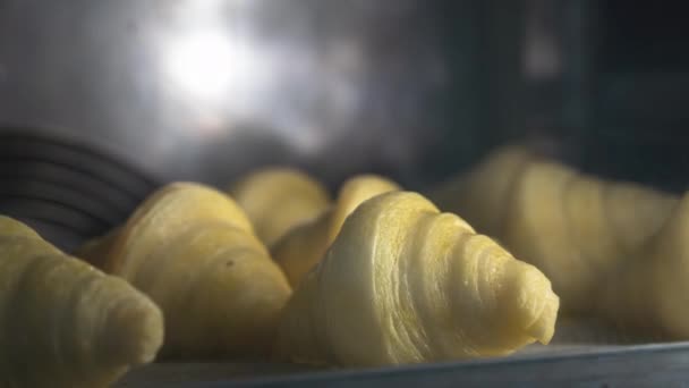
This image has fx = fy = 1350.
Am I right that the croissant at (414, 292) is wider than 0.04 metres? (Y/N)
Y
